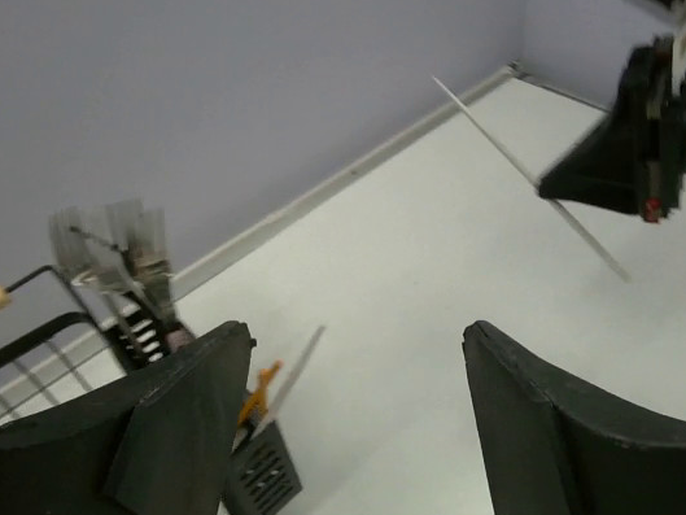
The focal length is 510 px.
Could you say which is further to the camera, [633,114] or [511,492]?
[633,114]

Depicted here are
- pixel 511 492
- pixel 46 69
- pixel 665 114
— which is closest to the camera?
pixel 511 492

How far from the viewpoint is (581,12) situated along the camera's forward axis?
785mm

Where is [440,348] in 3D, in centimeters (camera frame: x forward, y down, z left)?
(53.0, 9.6, -10.3)

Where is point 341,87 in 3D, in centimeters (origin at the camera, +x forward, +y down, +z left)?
(68.5, -22.7, 0.1)

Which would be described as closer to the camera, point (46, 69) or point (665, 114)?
point (665, 114)

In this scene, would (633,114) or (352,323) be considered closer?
(633,114)

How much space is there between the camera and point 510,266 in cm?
59.2

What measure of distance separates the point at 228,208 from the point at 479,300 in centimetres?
33.6

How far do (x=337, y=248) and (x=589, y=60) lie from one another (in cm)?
54.5

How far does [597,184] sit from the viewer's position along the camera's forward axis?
0.357 meters

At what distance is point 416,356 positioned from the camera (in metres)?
0.527

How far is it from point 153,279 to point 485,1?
681mm

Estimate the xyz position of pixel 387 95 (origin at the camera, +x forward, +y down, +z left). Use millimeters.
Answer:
(748, -238, -66)

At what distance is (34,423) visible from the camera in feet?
0.256

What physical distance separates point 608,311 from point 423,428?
0.244 m

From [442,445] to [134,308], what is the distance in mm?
293

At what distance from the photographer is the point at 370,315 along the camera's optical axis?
57.0 cm

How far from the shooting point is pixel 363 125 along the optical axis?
2.454 feet

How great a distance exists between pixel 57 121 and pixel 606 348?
1.889 ft

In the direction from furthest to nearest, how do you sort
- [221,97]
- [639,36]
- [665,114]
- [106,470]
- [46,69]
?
[639,36], [221,97], [46,69], [665,114], [106,470]

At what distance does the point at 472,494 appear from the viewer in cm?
42.7

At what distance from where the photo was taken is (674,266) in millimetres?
560
